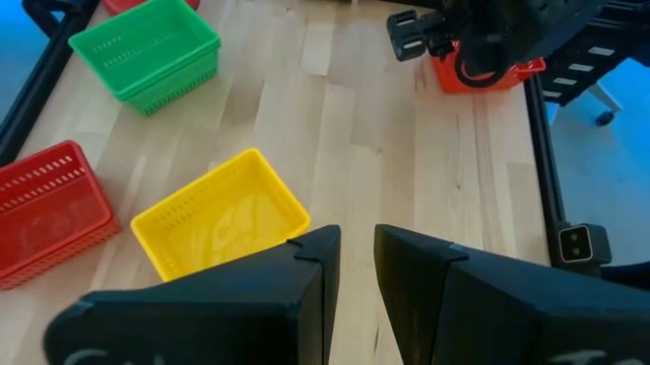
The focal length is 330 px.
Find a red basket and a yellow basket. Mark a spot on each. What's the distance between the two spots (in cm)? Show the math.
Red basket: at (57, 217), depth: about 40.0 cm
Yellow basket: at (236, 213), depth: about 41.8 cm
Gap across the image: about 21.6 cm
Depth gap = 41.8 - 40.0 = 1.8 cm
Straight-line distance = sqrt(gap across the image^2 + depth gap^2) = sqrt(21.6^2 + 1.8^2) = 21.7 cm
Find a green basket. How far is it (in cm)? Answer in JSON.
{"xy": [149, 51], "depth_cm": 49.5}
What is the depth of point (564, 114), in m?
1.66
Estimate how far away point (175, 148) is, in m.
0.45
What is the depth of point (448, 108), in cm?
52.5
